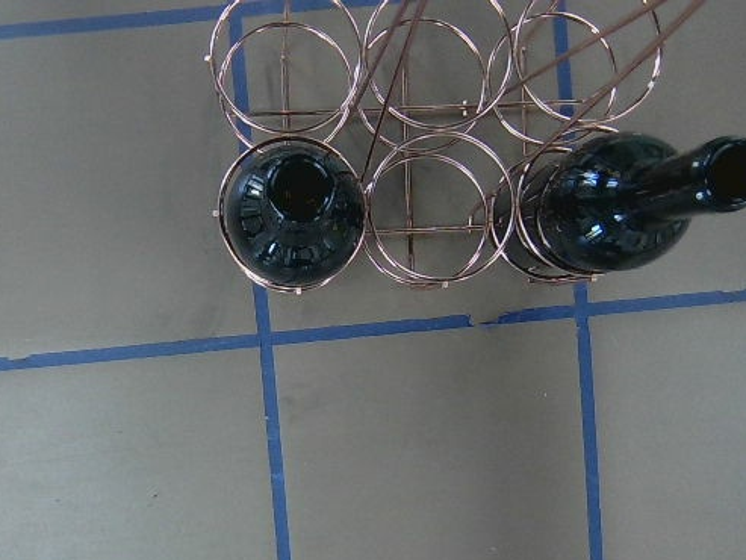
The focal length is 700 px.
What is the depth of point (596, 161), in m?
0.35
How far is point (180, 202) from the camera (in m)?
0.51
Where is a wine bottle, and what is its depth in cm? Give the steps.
Location: (609, 208)
Endpoints: (612, 133), (674, 242)
Apparent size = √((674 − 612)² + (242 − 133)²) = 125 px
True size ≈ 6.4 cm
Depth = focal length × true size ÷ apparent size = 700 × 6.4 ÷ 125 = 35.8 cm
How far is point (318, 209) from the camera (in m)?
0.26
